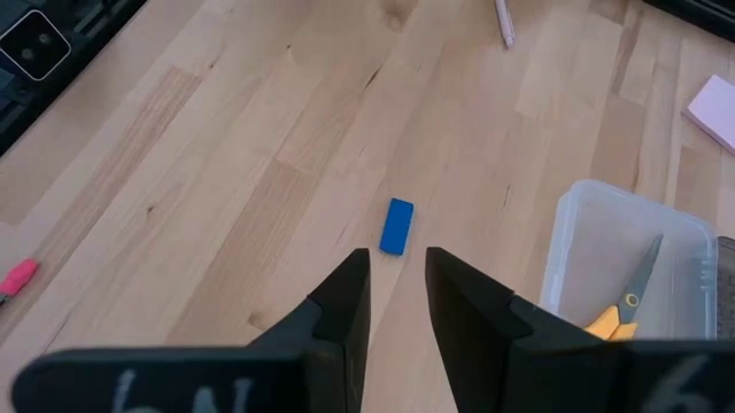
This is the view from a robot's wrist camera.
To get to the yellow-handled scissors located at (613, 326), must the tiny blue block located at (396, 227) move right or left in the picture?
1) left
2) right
2)
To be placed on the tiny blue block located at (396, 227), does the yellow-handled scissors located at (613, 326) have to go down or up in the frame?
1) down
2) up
2)
